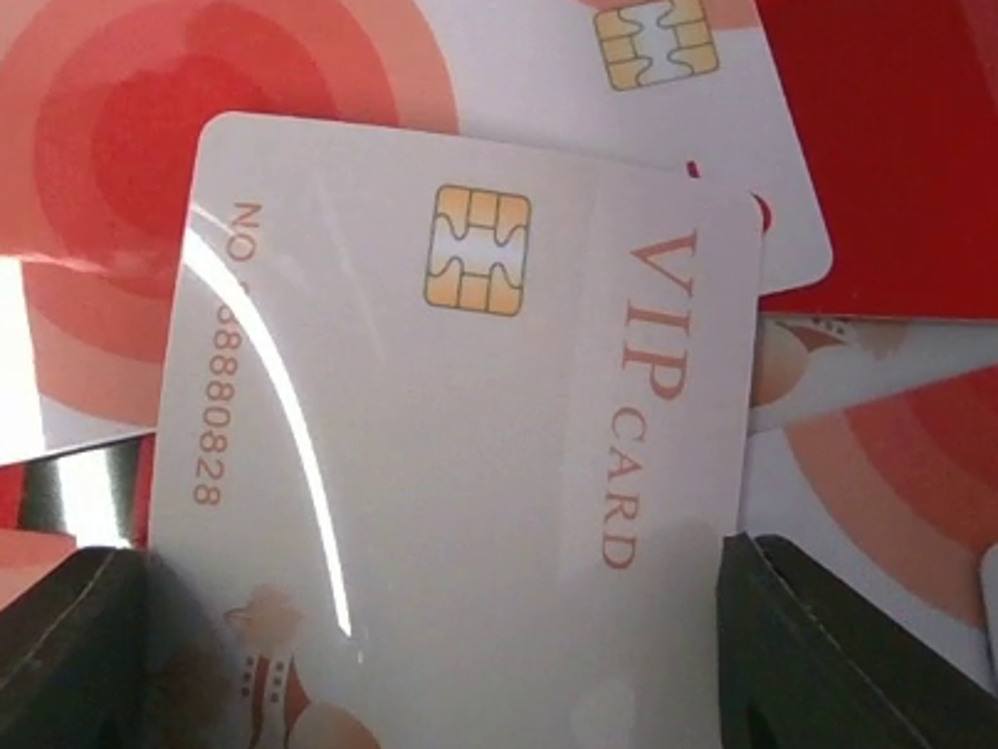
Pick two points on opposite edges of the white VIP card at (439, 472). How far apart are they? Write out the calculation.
Real size ≈ 5.2 cm
Edge pixels: (157, 455), (739, 490)
Size in pixels = √((739 − 157)² + (490 − 455)²) = 583 px
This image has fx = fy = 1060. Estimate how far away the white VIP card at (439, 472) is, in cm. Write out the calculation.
Distance = focal length × real size / size in pixels = 1060 × 5.2 / 583 = 9.5 cm
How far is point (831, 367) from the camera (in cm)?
10.1
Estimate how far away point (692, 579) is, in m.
0.094
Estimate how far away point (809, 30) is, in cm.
10.7
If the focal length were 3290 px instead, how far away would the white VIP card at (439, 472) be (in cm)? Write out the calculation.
Distance = focal length × real size / size in pixels = 3290 × 5.2 / 583 = 29.3 cm
